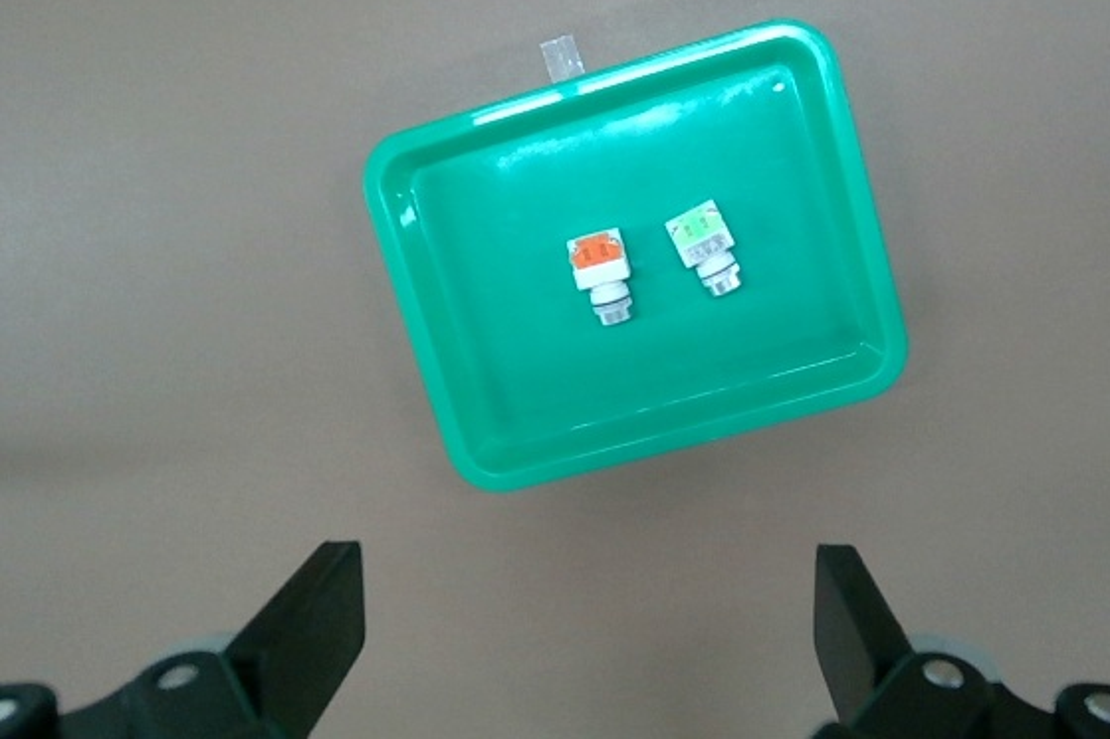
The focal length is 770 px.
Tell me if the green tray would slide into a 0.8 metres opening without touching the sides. Yes.
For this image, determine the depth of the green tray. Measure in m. Maybe 0.535 metres.
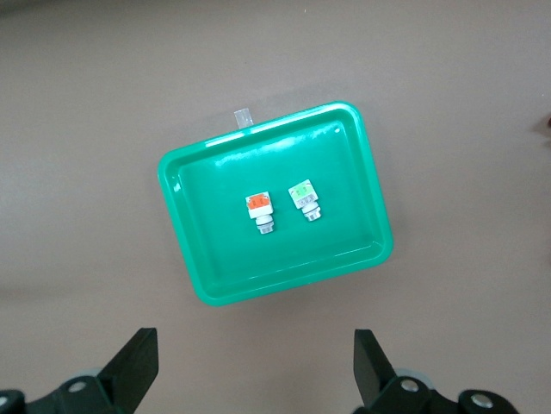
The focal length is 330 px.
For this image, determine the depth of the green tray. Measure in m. Maybe 0.537 metres.
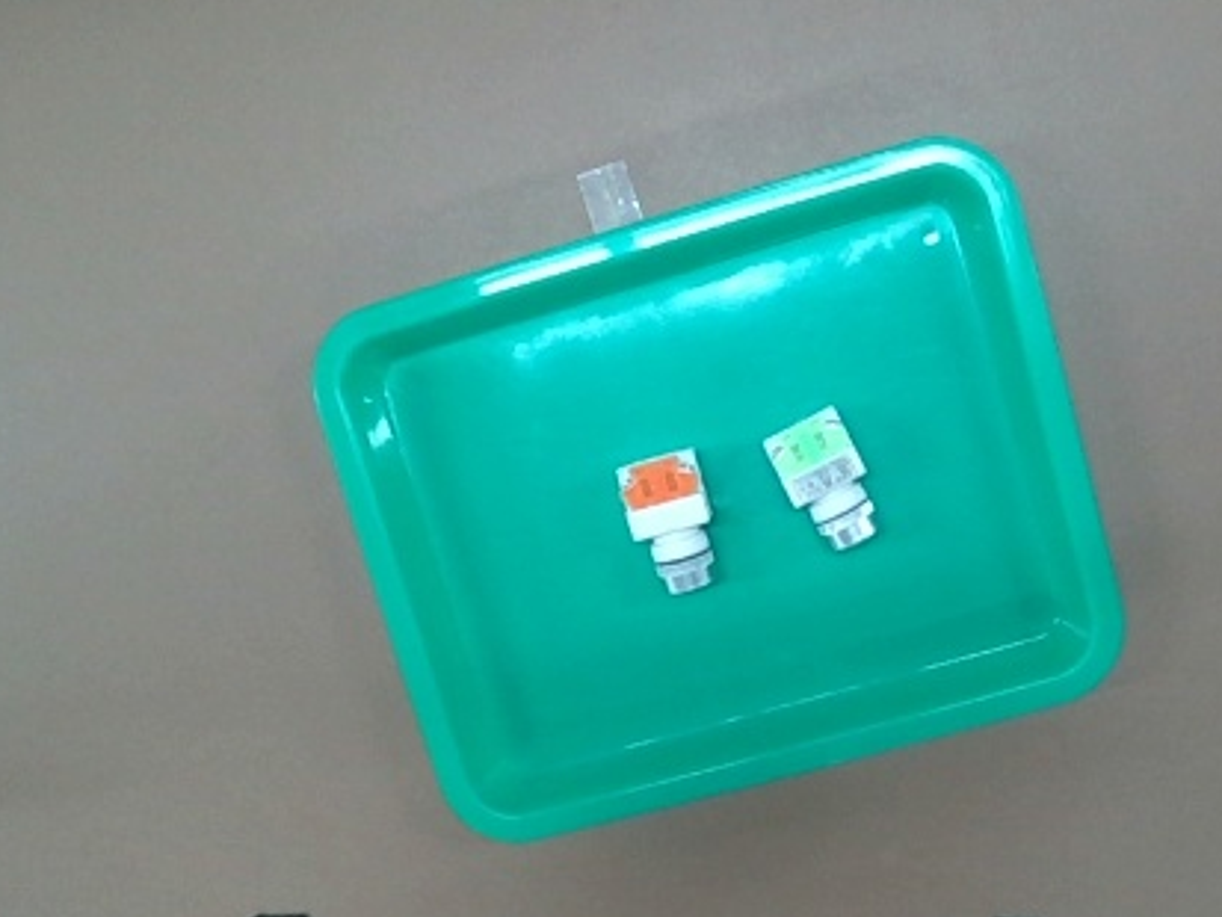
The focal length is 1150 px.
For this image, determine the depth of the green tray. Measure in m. Maybe 0.568 metres.
